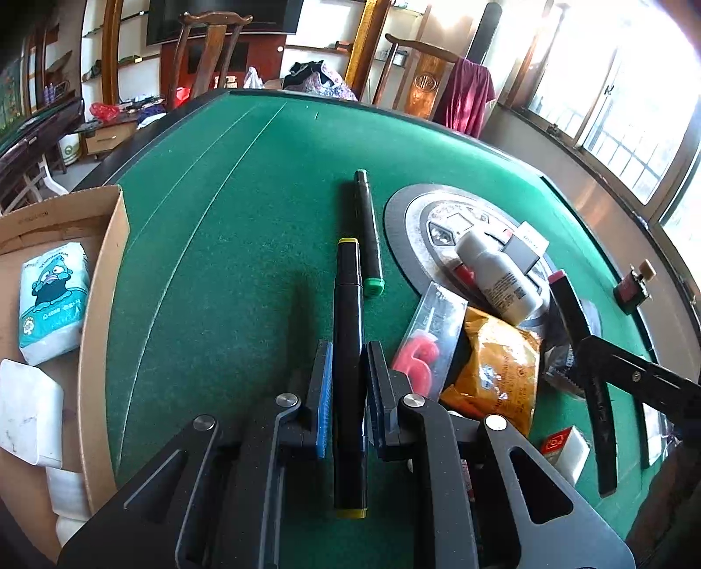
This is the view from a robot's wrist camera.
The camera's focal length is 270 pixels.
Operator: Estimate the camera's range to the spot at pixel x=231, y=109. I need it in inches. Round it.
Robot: The camera is 14 in from the spot at pixel x=231, y=109.
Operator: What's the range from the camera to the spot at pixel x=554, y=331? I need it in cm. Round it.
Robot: Estimated at 18 cm.
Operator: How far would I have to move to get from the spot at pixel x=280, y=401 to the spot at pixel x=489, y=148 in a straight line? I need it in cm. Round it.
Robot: Straight line: 70 cm.
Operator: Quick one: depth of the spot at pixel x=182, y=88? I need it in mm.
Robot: Roughly 1352 mm from the viewpoint.
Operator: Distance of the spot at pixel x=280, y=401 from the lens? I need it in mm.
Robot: Looks like 78 mm.
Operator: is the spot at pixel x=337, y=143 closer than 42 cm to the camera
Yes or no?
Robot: Yes.
